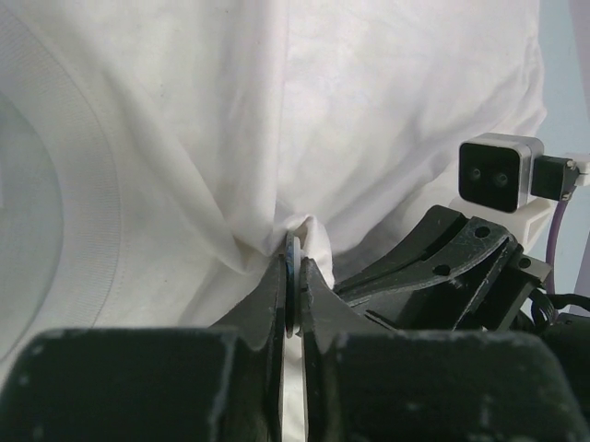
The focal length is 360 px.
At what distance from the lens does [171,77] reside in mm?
159

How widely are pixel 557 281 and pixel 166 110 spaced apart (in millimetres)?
715

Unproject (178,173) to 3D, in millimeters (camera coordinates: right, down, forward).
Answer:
(-51, -22, 155)

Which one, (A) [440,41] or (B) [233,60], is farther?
(A) [440,41]

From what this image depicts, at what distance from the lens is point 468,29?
314 millimetres

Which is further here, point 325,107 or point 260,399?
point 325,107

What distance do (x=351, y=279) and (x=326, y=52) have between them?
13.3 centimetres

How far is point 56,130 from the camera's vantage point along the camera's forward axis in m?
0.130

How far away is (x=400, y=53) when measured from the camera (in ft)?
0.836

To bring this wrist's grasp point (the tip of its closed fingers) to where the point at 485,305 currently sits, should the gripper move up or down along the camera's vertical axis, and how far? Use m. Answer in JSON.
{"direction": "down", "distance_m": 0.026}

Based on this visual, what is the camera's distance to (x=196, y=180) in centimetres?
15.9

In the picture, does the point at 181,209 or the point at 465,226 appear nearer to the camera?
the point at 181,209

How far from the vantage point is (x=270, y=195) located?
0.523 feet

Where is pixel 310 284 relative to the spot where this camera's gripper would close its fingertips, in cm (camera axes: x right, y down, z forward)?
(0.6, 0.1, -3.6)

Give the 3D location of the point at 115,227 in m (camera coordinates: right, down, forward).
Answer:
(-0.073, 0.001, 0.144)

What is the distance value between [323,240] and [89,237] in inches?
3.63

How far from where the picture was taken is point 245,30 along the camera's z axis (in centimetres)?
16.6

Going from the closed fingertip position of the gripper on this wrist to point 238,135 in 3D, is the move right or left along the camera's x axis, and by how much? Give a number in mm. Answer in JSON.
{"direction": "left", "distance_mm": 27}

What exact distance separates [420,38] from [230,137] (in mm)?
185

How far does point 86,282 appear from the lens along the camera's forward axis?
0.137m

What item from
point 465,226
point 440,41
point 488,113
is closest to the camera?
point 465,226

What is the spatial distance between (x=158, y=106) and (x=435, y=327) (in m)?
0.173

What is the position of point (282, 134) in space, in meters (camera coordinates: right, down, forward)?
(-0.009, -0.049, 0.199)

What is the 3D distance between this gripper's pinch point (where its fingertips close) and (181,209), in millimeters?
57

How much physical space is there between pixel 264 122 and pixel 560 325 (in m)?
0.215

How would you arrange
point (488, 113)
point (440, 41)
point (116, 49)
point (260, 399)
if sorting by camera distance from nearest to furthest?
1. point (260, 399)
2. point (116, 49)
3. point (440, 41)
4. point (488, 113)

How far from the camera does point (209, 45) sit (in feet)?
0.551
